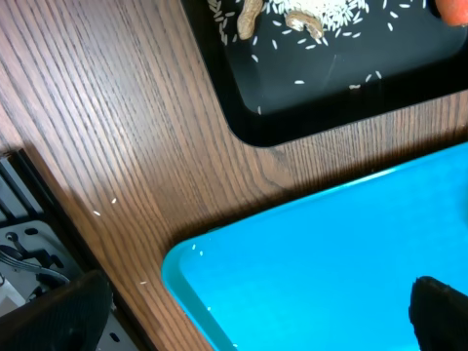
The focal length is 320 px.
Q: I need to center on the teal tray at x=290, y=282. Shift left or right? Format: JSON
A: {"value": "right"}
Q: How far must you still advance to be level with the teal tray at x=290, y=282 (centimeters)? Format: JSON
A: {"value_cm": 17.8}
